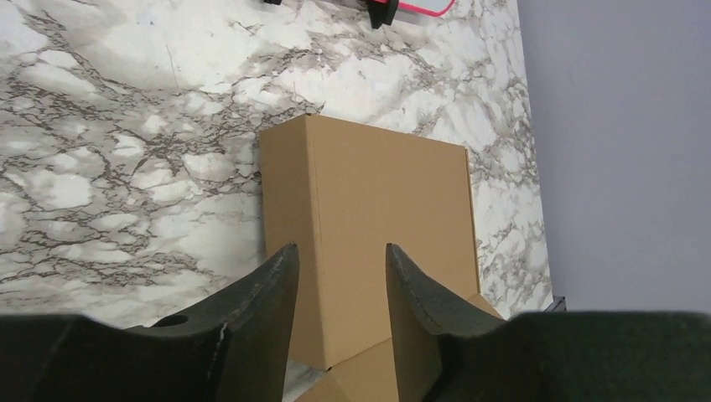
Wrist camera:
Q: In a straight line, how far is the box located at (377,209) from the fingertips? Give it in m. Reply in plain English.
A: Distance is 0.163m.
